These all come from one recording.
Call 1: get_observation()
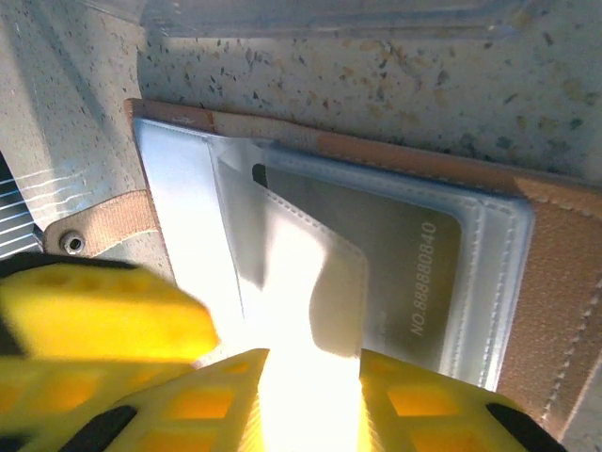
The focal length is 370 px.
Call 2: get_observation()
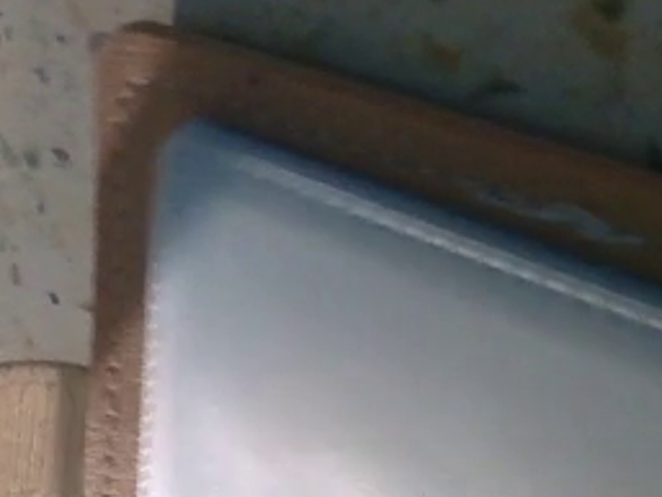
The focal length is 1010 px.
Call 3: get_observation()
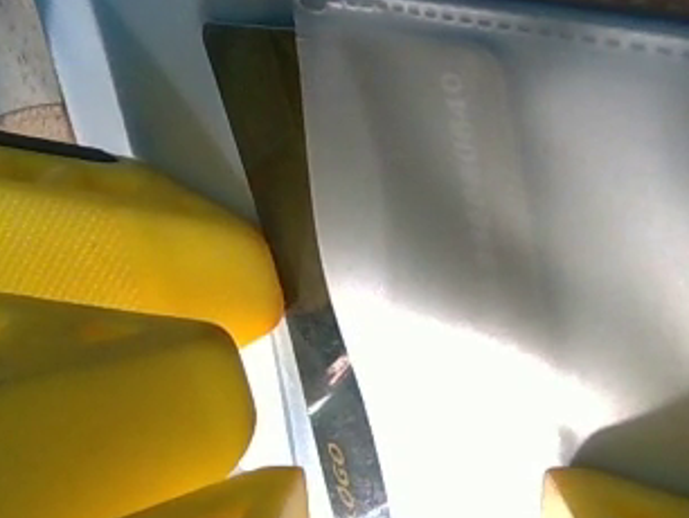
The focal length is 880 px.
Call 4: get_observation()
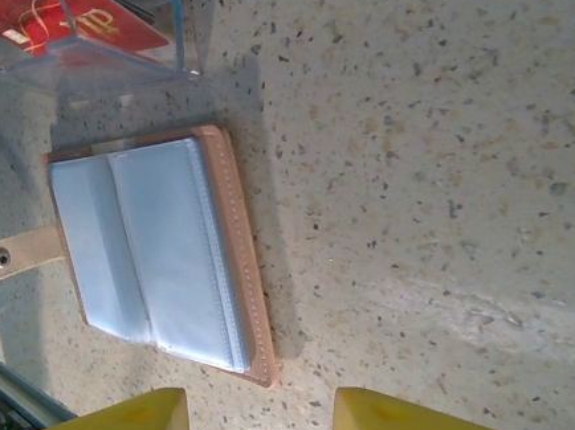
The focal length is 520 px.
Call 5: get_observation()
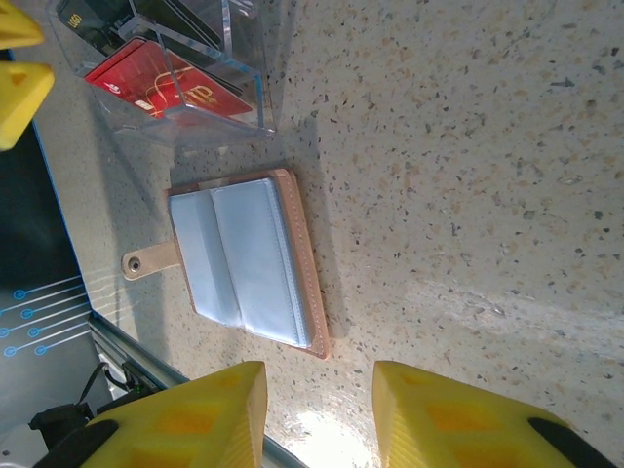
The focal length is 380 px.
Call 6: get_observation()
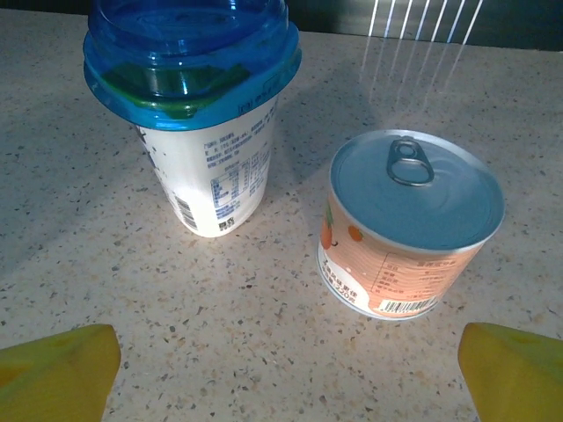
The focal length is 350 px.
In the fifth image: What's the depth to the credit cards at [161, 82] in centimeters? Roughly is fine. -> 19
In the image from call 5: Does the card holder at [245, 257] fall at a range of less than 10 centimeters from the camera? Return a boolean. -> False
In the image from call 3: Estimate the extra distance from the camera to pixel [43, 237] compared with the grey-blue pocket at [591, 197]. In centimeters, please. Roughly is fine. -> 6
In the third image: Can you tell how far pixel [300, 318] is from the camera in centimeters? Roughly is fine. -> 13
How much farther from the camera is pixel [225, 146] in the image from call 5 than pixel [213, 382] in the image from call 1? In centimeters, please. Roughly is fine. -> 16
